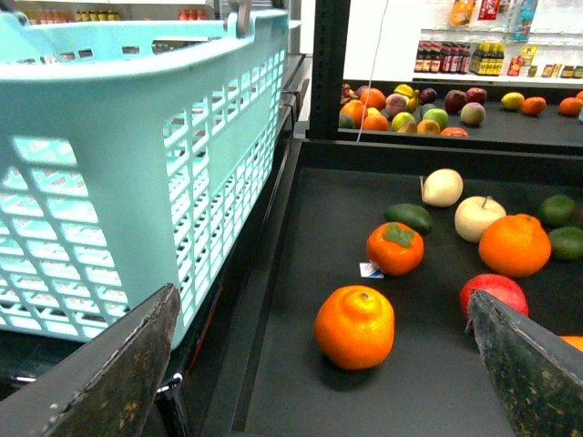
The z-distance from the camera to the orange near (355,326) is 406 mm.
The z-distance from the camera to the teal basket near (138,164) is 161 mm.
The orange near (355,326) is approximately 95 mm in width.
